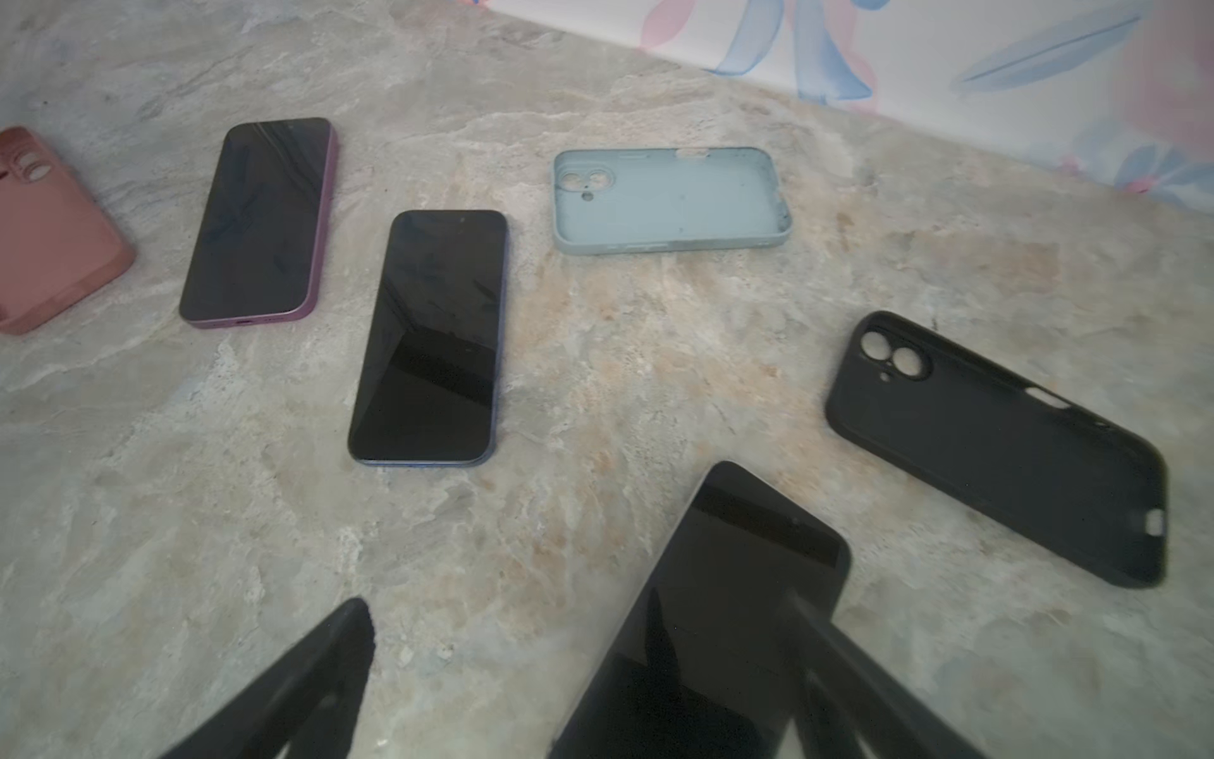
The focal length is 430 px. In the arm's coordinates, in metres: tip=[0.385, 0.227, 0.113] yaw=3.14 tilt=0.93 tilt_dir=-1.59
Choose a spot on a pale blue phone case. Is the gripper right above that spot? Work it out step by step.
Pale blue phone case: pixel (668, 198)
Going straight down, the gripper lands at: (566, 615)
Gap right in the picture ~ 0.067 m
Gap up in the picture ~ 0.226 m
Picture right, in the arm's axes = (cos(yaw), sin(yaw)) = (cos(3.14), sin(3.14)) = (-1.000, 0.002)
Picture up, in the arm's axes = (-sin(yaw), cos(yaw)) = (-0.002, -1.000)
Move = gap right * picture right + gap up * picture up = 0.067 * (-1.000, 0.002) + 0.226 * (-0.002, -1.000) = (-0.067, -0.226) m
Target = tip + move = (0.385, 0.227) + (-0.067, -0.226) = (0.318, 0.001) m
Length of the move = sqrt((-0.067)**2 + (-0.226)**2) = 0.236 m
Lined up (within 0.02 m)? 0.236 >= 0.02, so no
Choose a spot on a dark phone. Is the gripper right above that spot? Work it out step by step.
Dark phone: pixel (427, 386)
Going straight down, the gripper lands at: (566, 615)
Gap right in the picture ~ -0.070 m
Gap up in the picture ~ 0.099 m
Picture right, in the arm's axes = (cos(yaw), sin(yaw)) = (cos(3.14), sin(3.14)) = (-1.000, 0.002)
Picture up, in the arm's axes = (-sin(yaw), cos(yaw)) = (-0.002, -1.000)
Move = gap right * picture right + gap up * picture up = -0.070 * (-1.000, 0.002) + 0.099 * (-0.002, -1.000) = (0.070, -0.099) m
Target = tip + move = (0.385, 0.227) + (0.070, -0.099) = (0.455, 0.128) m
Length of the move = sqrt(0.070**2 + (-0.099)**2) = 0.121 m
Lined up (within 0.02 m)? 0.121 >= 0.02, so no
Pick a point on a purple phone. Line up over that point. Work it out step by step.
Purple phone: pixel (259, 248)
Going straight down, the gripper lands at: (566, 615)
Gap right in the picture ~ -0.180 m
Gap up in the picture ~ 0.184 m
Picture right, in the arm's axes = (cos(yaw), sin(yaw)) = (cos(3.14), sin(3.14)) = (-1.000, 0.002)
Picture up, in the arm's axes = (-sin(yaw), cos(yaw)) = (-0.002, -1.000)
Move = gap right * picture right + gap up * picture up = -0.180 * (-1.000, 0.002) + 0.184 * (-0.002, -1.000) = (0.180, -0.184) m
Target = tip + move = (0.385, 0.227) + (0.180, -0.184) = (0.565, 0.043) m
Length of the move = sqrt(0.180**2 + (-0.184)**2) = 0.257 m
Lined up before moving (within 0.02 m)? 0.257 >= 0.02, so no
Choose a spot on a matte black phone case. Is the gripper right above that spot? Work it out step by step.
Matte black phone case: pixel (1051, 470)
Going straight down, the gripper lands at: (566, 615)
Gap right in the picture ~ 0.239 m
Gap up in the picture ~ 0.056 m
Picture right, in the arm's axes = (cos(yaw), sin(yaw)) = (cos(3.14), sin(3.14)) = (-1.000, 0.002)
Picture up, in the arm's axes = (-sin(yaw), cos(yaw)) = (-0.002, -1.000)
Move = gap right * picture right + gap up * picture up = 0.239 * (-1.000, 0.002) + 0.056 * (-0.002, -1.000) = (-0.239, -0.056) m
Target = tip + move = (0.385, 0.227) + (-0.239, -0.056) = (0.146, 0.171) m
Length of the move = sqrt((-0.239)**2 + (-0.056)**2) = 0.245 m
Lined up (within 0.02 m)? 0.245 >= 0.02, so no
